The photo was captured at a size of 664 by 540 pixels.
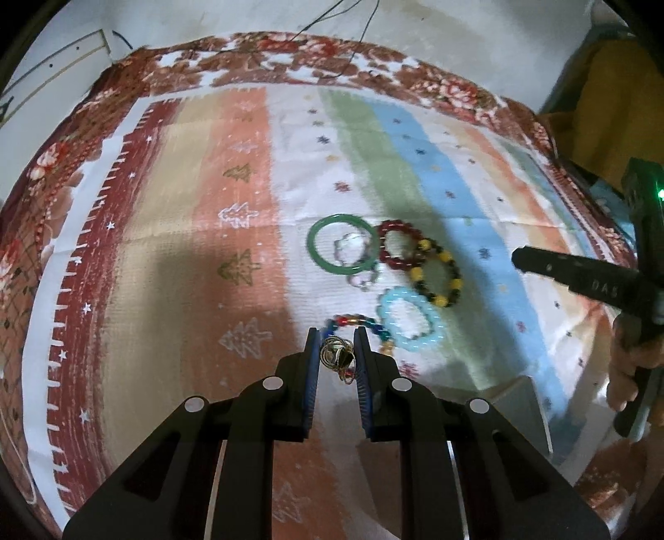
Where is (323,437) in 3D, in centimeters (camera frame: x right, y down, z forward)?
(-1.0, 12.4, 16.6)

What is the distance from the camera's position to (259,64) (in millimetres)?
498

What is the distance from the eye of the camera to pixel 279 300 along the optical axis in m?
0.220

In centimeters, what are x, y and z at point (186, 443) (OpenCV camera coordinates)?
(-4.0, 4.5, 4.8)

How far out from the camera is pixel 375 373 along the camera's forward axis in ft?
0.280

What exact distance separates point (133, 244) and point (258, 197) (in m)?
0.154

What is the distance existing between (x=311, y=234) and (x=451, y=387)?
21.3cm

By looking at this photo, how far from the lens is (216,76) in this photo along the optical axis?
444 mm

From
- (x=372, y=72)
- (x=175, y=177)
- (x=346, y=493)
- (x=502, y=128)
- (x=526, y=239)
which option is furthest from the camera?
(x=502, y=128)

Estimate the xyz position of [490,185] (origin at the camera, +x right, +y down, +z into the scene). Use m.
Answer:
(0.324, -0.187, 0.441)

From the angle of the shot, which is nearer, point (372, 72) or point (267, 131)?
point (267, 131)

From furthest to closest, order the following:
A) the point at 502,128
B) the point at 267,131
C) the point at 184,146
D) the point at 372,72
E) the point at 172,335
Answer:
the point at 502,128 > the point at 372,72 > the point at 267,131 > the point at 184,146 > the point at 172,335

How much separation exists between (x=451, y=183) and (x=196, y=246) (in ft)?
1.323

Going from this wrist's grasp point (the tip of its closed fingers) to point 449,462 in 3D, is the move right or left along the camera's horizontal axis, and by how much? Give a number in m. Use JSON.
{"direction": "right", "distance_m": 0.028}

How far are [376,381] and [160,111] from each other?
22.56 inches

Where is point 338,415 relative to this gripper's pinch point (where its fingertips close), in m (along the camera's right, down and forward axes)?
(0.002, 0.076, 0.048)

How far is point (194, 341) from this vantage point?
0.593 feet

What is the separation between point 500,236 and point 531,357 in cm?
20.3

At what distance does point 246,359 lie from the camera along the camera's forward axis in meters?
0.184

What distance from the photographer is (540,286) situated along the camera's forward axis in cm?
32.8

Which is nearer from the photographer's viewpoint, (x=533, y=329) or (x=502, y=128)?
(x=533, y=329)

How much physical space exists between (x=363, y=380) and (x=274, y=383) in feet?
0.106

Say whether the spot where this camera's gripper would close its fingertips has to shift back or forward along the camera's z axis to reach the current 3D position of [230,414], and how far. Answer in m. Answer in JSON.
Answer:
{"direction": "back", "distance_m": 0.064}

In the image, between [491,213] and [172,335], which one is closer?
[172,335]

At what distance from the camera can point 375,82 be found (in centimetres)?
60.9

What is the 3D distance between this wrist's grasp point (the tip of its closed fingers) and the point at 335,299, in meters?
0.105

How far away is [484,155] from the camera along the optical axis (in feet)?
1.720
